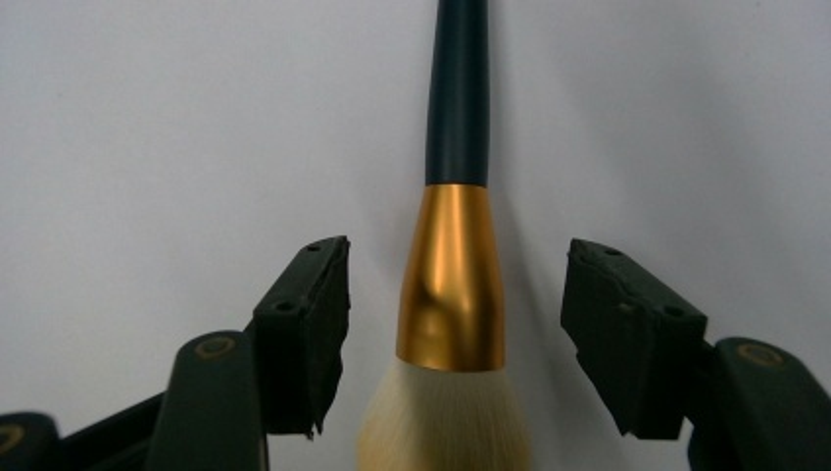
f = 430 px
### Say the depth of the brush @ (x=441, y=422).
About 9.9 cm from the camera.

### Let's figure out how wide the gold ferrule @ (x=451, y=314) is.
roughly 2.4 cm

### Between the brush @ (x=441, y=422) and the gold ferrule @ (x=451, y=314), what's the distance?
Around 2.5 cm.

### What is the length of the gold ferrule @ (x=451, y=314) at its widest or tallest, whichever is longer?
That's around 4.6 cm.

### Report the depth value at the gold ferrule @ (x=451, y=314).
Somewhere near 10.5 cm.

